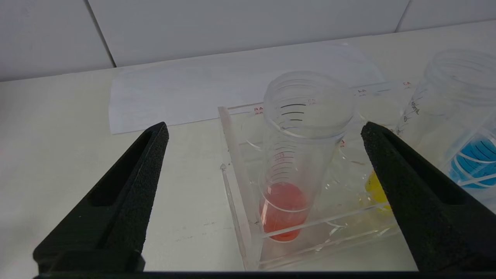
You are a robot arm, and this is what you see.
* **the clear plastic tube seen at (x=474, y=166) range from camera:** 0.166 meters
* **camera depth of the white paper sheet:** 0.272 meters
